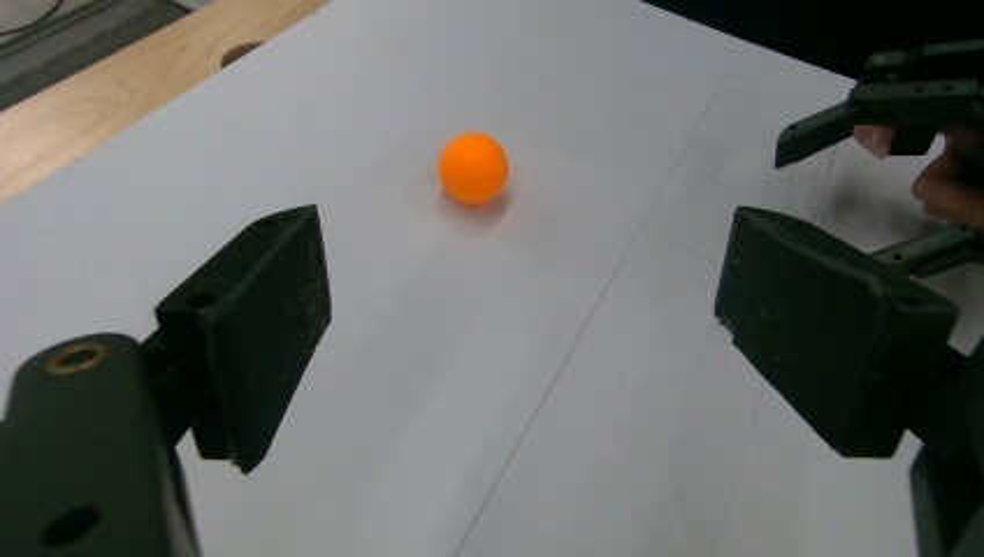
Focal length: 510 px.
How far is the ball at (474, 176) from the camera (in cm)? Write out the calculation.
Actual size ≈ 4.1 cm
Edge pixels: (474, 133), (474, 207)
Size in the image = 207 - 133 = 74 px
Depth = focal length * actual size / size in the image = 510 * 4.1 / 74 = 28.3 cm
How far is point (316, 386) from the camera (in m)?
0.231
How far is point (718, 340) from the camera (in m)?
0.267
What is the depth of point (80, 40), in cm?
141.6
